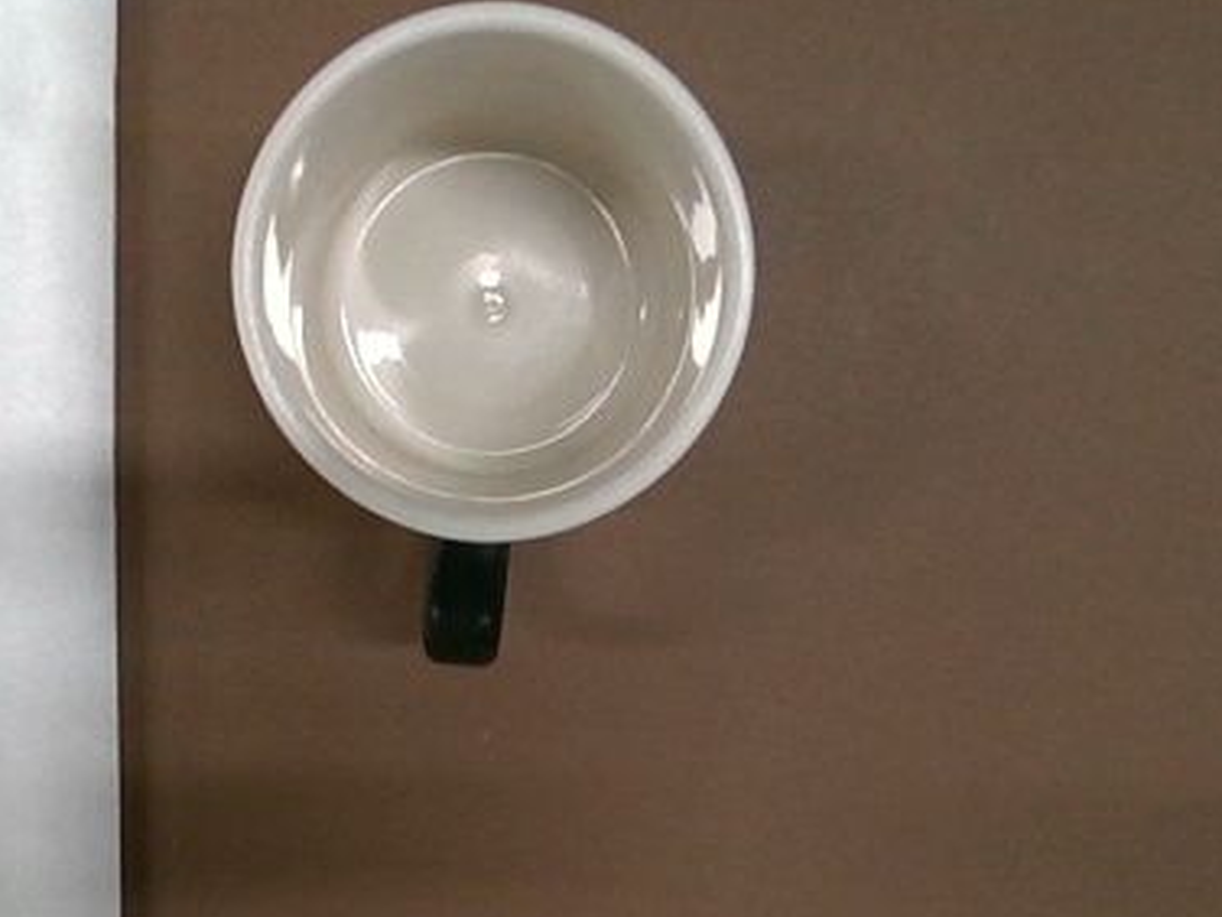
need width of the cup
In metres, please. Leave out the unit. 0.095
What distance separates the cup from the camera (metres)? Leave out the unit. 0.307
